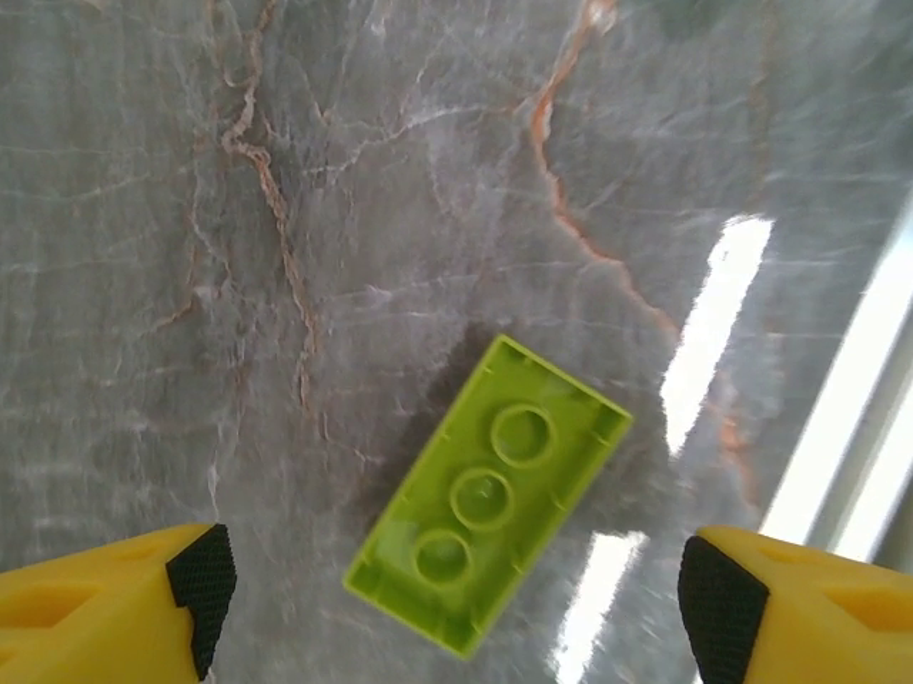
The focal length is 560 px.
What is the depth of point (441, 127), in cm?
12.1
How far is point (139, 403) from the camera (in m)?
0.131
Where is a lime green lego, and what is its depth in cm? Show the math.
Pixel: (528, 435)
Endpoints: (408, 623), (566, 374)
Size in pixels = √((566 − 408)² + (623 − 374)²) = 295 px
Physical size ≈ 6.3 cm
Distance from the camera = focal length × physical size / size in pixels = 560 × 6.3 / 295 = 12.0 cm
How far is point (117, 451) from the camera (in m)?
0.133
